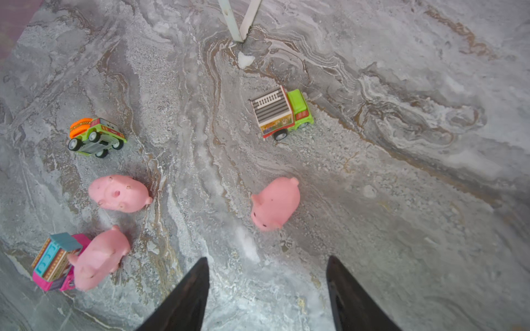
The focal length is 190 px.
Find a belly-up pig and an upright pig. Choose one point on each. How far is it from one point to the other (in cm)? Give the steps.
Belly-up pig: at (119, 193), depth ~ 17.7 cm
Upright pig: at (275, 203), depth ~ 14.6 cm
Offset in the image plane ~ 14.8 cm
Depth offset = 17.7 - 14.6 = 3.1 cm
Distance = sqrt(offset in the image plane**2 + depth offset**2) = sqrt(14.8**2 + 3.1**2) = 15.1 cm
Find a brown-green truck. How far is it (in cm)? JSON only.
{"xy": [282, 113], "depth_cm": 14.7}
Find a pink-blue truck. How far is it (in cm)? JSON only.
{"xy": [57, 260], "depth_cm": 16.4}
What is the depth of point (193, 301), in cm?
7.9
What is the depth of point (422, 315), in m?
0.136
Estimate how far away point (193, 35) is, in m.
0.229
